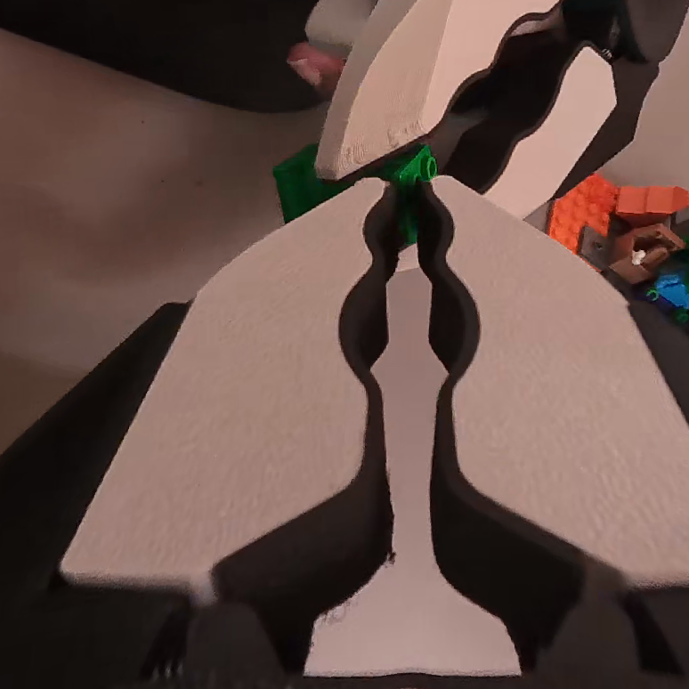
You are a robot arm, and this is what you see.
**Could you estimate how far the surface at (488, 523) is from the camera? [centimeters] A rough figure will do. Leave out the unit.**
7

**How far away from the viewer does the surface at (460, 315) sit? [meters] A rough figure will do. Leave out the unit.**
0.09

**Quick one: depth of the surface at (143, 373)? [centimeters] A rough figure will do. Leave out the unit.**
9

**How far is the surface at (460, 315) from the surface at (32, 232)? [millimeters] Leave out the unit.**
161

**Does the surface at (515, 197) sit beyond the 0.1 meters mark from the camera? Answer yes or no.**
yes

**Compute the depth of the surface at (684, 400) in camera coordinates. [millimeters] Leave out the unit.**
80

